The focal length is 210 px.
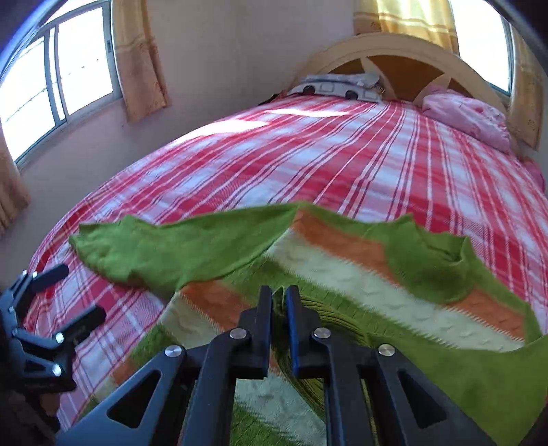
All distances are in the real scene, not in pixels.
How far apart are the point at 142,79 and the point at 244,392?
1.536m

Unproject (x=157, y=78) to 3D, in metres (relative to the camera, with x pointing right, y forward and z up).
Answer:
(-0.767, 0.919, 1.023)

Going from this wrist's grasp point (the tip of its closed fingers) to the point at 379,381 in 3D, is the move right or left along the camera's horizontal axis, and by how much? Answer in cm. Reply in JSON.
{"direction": "right", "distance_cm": 3.2}

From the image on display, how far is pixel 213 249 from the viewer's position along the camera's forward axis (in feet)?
0.782

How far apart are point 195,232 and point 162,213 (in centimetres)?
10.6

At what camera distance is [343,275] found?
19.5cm

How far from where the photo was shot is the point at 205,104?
1403mm

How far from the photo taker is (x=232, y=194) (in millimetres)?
325

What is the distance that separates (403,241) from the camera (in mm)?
197

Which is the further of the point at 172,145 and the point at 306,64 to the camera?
the point at 306,64

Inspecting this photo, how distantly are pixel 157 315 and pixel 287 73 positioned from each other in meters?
1.929

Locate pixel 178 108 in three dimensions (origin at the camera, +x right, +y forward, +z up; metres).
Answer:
(-0.726, 1.240, 0.947)

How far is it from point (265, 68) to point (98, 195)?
180.8 cm

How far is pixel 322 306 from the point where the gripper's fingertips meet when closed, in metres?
0.058

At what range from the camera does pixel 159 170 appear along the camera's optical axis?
0.465 m

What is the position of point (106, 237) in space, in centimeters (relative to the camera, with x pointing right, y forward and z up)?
(-29.9, 28.4, -0.3)

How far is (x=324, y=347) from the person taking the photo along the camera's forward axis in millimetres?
65

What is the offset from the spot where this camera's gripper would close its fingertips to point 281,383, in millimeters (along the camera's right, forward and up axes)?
(3, 1, -75)

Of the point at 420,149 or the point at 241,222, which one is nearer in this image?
the point at 241,222

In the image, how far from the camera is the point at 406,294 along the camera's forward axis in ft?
0.555

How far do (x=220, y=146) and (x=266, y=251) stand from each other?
40.6 cm

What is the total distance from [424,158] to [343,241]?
36.6 centimetres

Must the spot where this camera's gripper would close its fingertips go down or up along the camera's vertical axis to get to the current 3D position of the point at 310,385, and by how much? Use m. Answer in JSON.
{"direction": "down", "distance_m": 0.062}

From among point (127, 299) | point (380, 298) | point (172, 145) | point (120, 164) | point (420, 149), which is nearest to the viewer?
point (380, 298)

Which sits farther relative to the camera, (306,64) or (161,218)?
(306,64)

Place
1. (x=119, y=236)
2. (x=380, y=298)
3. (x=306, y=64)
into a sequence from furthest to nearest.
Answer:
(x=306, y=64) > (x=119, y=236) > (x=380, y=298)

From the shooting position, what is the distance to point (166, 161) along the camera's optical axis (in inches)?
19.71
